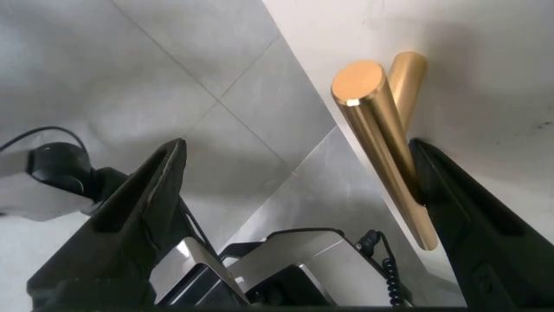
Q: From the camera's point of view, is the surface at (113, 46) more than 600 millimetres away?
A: No.
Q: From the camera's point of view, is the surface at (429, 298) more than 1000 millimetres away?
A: No.
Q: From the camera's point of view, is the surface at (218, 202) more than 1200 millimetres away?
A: No.
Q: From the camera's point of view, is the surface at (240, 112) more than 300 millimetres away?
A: Yes.
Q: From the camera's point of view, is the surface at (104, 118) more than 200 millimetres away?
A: Yes.
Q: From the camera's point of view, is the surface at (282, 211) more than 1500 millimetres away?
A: No.
